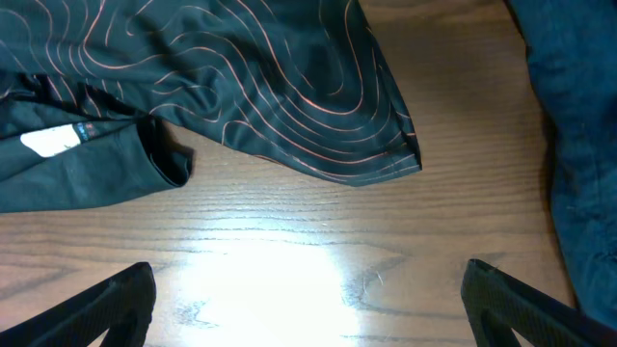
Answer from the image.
If the robot turned its wrist camera as little as possible so that the navy cloth at x=569, y=27 ended up dead centre, would it turn left or right?
=> right
If one sentence says the navy cloth at x=569, y=27 is not left of centre and another says the navy cloth at x=569, y=27 is not right of centre, which sentence is correct, the first or the second?
=> the first
